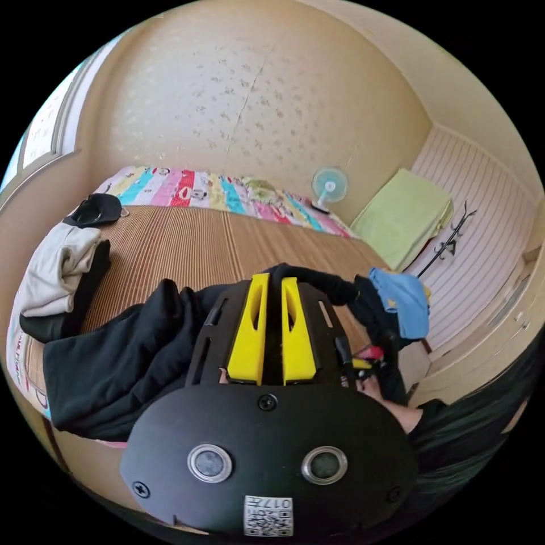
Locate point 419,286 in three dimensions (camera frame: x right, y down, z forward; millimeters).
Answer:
(746, 35, 631)

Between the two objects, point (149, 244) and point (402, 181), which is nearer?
point (149, 244)

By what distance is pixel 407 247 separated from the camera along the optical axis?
171.2cm

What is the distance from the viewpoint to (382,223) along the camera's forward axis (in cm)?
202.0

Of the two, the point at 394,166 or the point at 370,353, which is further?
the point at 394,166

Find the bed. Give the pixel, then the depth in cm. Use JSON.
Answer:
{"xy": [187, 238], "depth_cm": 60.0}

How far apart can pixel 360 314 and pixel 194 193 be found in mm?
1208

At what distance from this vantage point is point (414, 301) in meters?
0.585

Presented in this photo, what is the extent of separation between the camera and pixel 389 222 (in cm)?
193.4

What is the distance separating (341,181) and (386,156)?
3.933 feet

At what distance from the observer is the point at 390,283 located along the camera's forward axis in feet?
2.149

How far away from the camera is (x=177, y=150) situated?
1059 millimetres

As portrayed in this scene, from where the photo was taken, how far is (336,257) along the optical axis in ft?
3.266

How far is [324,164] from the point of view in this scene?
5.220ft

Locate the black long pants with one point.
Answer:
(130,352)

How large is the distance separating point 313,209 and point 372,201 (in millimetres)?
1364

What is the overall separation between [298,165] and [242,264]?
5.222 ft

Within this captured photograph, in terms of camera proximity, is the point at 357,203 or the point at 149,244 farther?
the point at 357,203

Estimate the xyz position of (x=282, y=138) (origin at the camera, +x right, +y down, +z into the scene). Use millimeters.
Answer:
(69, -1464, 1276)
